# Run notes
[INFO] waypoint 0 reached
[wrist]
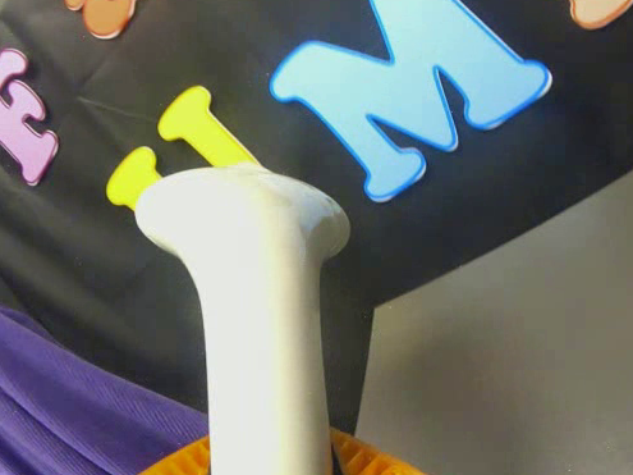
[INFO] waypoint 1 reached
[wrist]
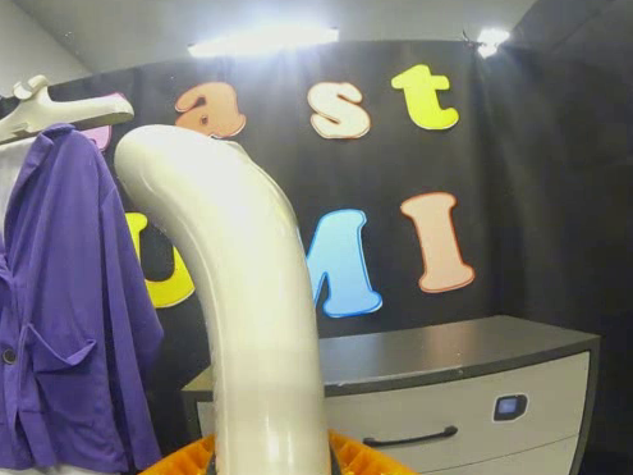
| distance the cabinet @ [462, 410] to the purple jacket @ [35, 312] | 54.5 cm |
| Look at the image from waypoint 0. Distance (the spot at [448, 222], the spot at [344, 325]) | 29.8 cm |
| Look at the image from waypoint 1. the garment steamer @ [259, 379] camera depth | 11.0 cm |
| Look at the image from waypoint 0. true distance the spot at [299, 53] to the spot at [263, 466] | 64.7 cm |
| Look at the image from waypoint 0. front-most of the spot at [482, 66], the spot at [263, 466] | The spot at [263, 466] |
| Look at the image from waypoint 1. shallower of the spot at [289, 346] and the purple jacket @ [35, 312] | The spot at [289, 346] |
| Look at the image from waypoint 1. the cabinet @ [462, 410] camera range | 40.0 cm |
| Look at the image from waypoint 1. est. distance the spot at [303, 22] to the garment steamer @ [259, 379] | 297.8 cm |
